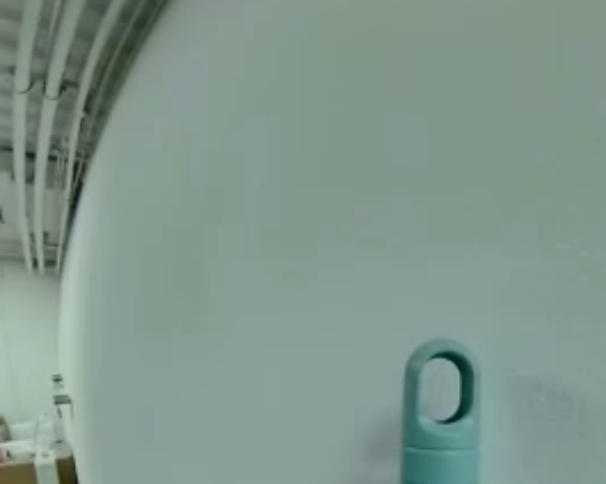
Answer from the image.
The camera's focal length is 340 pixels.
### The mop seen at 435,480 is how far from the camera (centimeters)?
7.6 cm

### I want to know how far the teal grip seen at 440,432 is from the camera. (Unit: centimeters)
8.1 cm

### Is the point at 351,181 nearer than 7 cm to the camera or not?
no

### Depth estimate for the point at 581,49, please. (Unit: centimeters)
9.4 cm

